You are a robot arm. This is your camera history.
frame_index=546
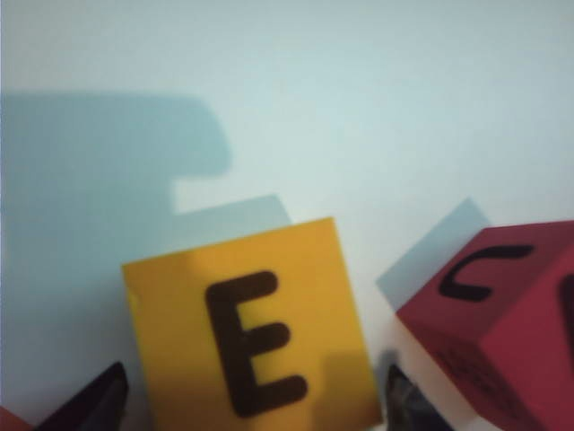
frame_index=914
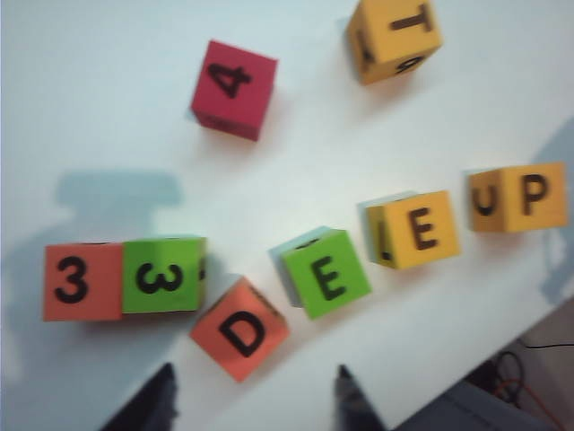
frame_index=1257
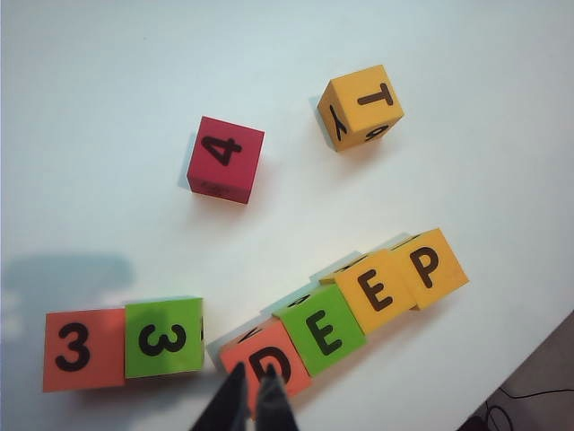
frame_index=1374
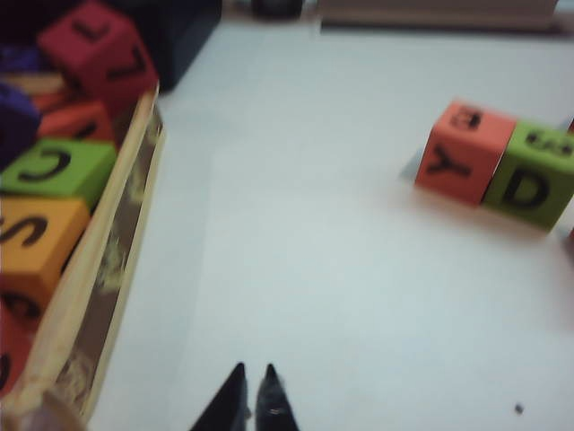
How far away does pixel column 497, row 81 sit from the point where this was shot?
0.476 m

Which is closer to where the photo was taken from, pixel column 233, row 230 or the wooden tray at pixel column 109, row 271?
The wooden tray at pixel column 109, row 271

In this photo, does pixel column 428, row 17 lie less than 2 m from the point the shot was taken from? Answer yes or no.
Yes

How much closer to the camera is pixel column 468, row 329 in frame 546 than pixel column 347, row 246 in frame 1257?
0.263 m

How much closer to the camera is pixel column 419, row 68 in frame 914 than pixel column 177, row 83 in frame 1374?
0.080 m

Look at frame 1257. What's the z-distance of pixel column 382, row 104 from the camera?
0.350 m

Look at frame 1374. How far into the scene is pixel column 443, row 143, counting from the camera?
0.298 m

